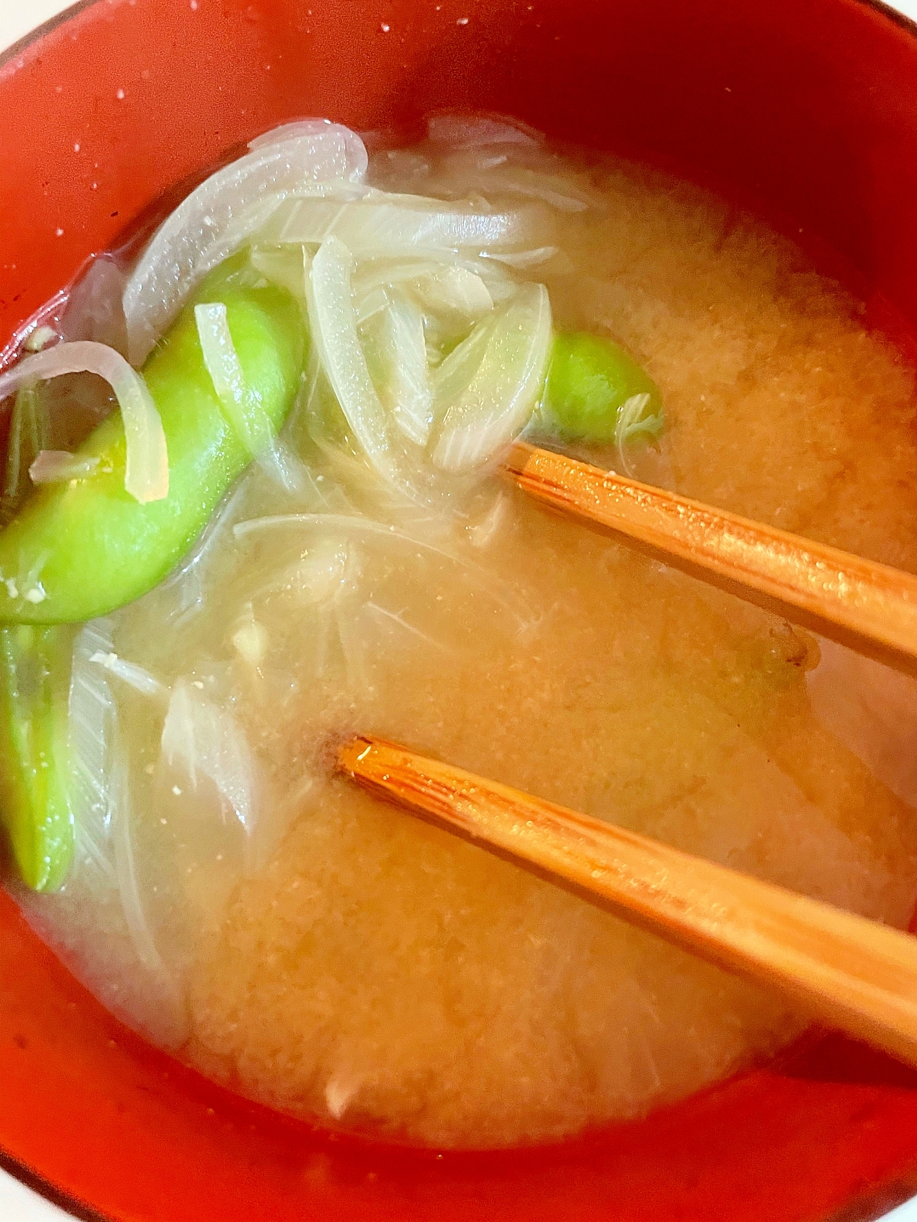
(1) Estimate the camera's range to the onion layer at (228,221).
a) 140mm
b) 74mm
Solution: a
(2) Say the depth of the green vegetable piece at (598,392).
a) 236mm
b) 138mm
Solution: b
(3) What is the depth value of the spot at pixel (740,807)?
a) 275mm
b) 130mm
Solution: b
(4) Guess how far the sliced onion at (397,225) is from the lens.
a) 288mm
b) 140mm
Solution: b
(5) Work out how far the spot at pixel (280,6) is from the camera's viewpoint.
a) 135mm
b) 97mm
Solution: a
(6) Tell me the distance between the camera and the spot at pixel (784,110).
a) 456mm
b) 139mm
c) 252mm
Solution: b
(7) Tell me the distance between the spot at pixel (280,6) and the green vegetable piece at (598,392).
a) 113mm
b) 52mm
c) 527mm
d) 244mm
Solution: b
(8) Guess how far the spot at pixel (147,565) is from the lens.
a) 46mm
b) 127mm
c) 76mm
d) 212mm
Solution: b
